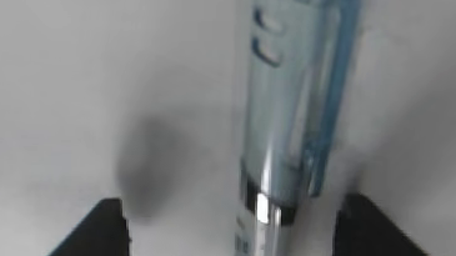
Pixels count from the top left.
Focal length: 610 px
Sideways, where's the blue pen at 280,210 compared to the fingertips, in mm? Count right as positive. 9
